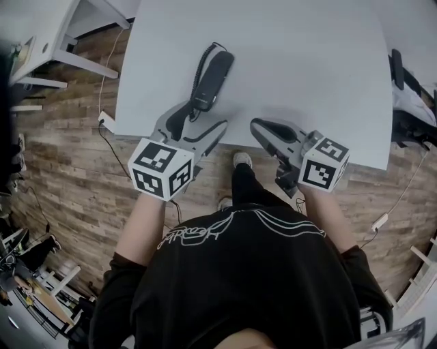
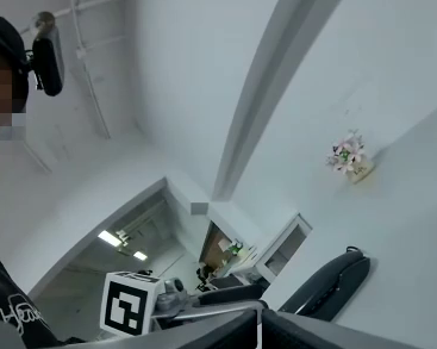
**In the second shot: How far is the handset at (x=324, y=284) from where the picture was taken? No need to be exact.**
around 0.2 m

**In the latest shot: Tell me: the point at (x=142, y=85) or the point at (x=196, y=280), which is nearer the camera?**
the point at (x=142, y=85)

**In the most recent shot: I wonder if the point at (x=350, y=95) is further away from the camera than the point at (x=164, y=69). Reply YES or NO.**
NO

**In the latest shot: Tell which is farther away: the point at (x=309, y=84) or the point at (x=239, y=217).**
the point at (x=239, y=217)

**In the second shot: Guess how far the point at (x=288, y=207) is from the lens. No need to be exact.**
around 1.3 m

